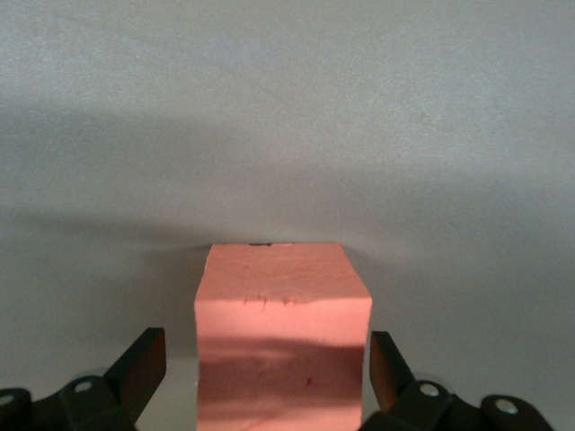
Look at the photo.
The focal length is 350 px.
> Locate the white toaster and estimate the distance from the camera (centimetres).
no white toaster in this image
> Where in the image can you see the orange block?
x=281, y=338
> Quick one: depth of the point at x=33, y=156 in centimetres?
15.2
